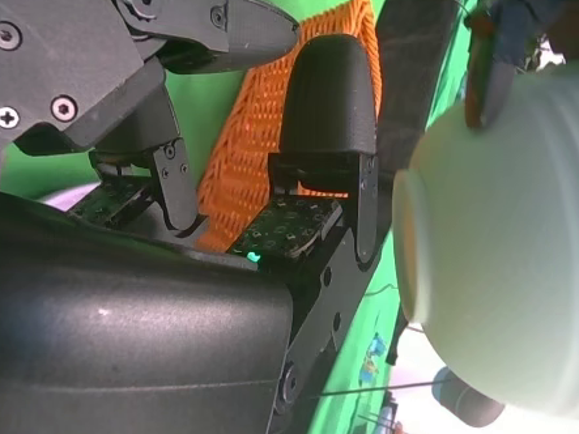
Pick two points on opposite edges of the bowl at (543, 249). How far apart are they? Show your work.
True size ≈ 15.9 cm
Opposite edges: (529, 75), (564, 417)
Size in the image = √((564 - 529)² + (417 - 75)²) = 344 px
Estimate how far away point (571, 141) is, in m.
0.20
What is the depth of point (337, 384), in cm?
85.9
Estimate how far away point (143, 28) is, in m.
0.08
